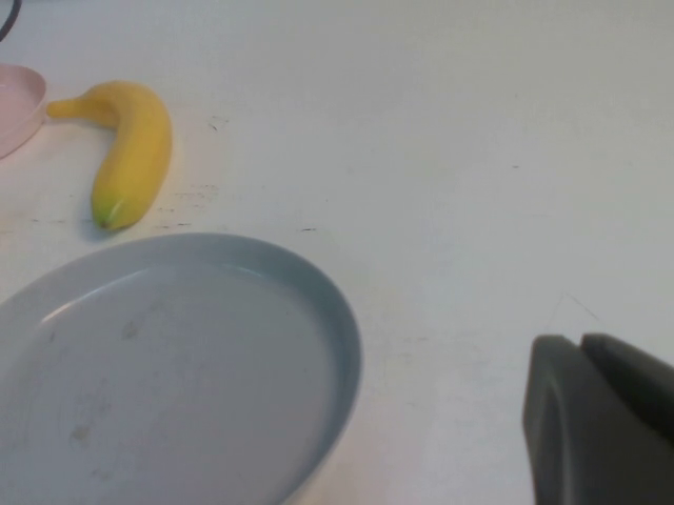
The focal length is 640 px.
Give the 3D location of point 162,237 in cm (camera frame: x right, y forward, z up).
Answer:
(-9.0, 33.3, 1.5)

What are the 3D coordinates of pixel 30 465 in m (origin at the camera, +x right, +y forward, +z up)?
(-0.119, 0.251, -0.078)

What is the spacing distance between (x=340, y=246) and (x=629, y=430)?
10.20 inches

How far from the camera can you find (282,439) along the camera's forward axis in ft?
0.82

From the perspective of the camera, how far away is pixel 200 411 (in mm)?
264

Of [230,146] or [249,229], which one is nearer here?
[249,229]

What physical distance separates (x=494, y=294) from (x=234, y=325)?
12.4 cm

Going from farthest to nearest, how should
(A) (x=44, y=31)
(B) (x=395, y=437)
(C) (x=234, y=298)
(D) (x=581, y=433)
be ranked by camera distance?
(A) (x=44, y=31), (C) (x=234, y=298), (B) (x=395, y=437), (D) (x=581, y=433)

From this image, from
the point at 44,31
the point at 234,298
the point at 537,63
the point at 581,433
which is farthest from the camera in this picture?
the point at 44,31

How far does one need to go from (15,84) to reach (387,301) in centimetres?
38.4

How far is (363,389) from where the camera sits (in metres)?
0.27

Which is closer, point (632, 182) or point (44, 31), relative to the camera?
point (632, 182)

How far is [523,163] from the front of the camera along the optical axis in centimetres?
38.4

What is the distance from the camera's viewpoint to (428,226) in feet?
1.13

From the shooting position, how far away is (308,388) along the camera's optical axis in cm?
26.8

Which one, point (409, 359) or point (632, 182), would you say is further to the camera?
point (632, 182)

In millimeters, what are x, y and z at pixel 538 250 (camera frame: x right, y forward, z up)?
(103, 324, 8)

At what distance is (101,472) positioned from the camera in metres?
0.25

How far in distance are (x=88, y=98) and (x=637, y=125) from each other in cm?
37.1

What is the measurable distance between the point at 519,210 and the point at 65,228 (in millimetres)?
255

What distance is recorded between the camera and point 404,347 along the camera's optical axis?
0.28 meters

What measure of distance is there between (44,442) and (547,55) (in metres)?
0.43

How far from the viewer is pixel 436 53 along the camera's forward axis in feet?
1.68
